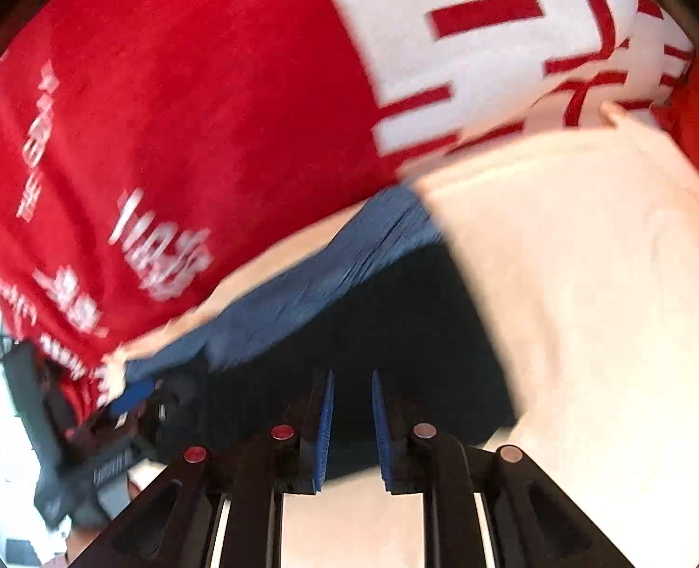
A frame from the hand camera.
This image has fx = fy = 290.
Which sits closer to the camera, the spot at (158, 232) or the spot at (427, 345), in this frame? spot at (427, 345)
the spot at (311, 304) vs the spot at (217, 85), which is further away spot at (311, 304)
nearer the camera? the spot at (308, 439) or the spot at (423, 179) spot at (308, 439)
Estimate, in the real 3D scene, the distance from the spot at (217, 85) to the spot at (308, 439). Measure in mm. Just the number. 190
Find the distance between the spot at (311, 304) and the spot at (423, 179). Measure in mm. Just the number. 130
From this vantage point, how far off is the spot at (368, 268), in mm? Just the number. 203
